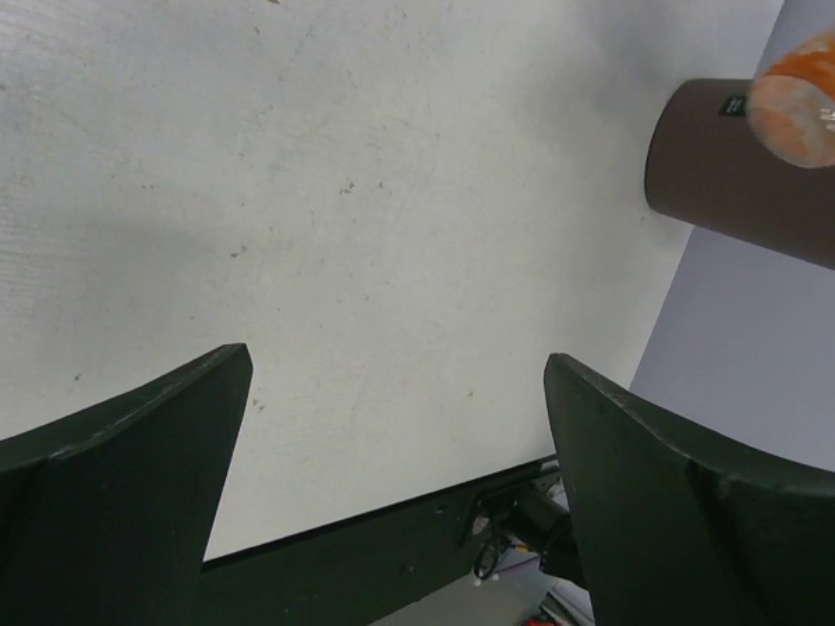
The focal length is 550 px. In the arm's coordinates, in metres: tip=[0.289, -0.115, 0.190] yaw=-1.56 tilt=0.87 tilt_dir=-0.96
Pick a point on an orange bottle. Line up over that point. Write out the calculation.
Orange bottle: pixel (811, 80)
Where the gripper would land: (152, 219)
Offset right in the image ≈ 0.283 m
Offset up in the image ≈ 0.061 m
Image right, in the arm's axes = (cos(yaw), sin(yaw)) = (cos(-1.56), sin(-1.56)) = (0.011, -1.000)
Image up, in the arm's axes = (-sin(yaw), cos(yaw)) = (1.000, 0.011)
Move = offset right * image right + offset up * image up = 0.283 * (0.011, -1.000) + 0.061 * (1.000, 0.011) = (0.064, -0.282) m
Target = tip + move = (0.289, -0.115) + (0.064, -0.282) = (0.353, -0.397) m
Distance to move = sqrt(0.064^2 + (-0.282)^2) = 0.289 m
Lined up before moving (within 0.02 m)? 0.289 >= 0.02, so no
